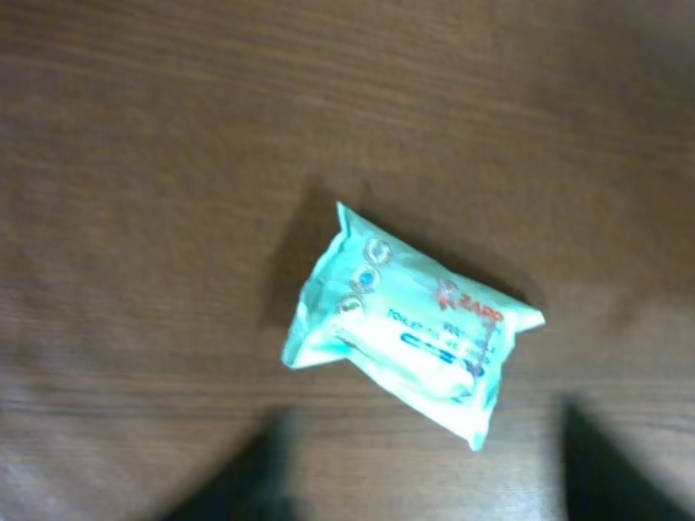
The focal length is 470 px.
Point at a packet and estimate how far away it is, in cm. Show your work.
Position in the image: (398, 316)
Endpoints: (307, 281), (499, 378)
Span in pixels = √((499 - 307)² + (378 - 281)²) = 215 px
True span ≈ 10.8 cm
Depth = focal length × true span / span in pixels = 470 × 10.8 / 215 = 23.6 cm
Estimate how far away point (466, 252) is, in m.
0.262
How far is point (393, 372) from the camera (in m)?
0.230
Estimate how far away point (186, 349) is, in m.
0.236
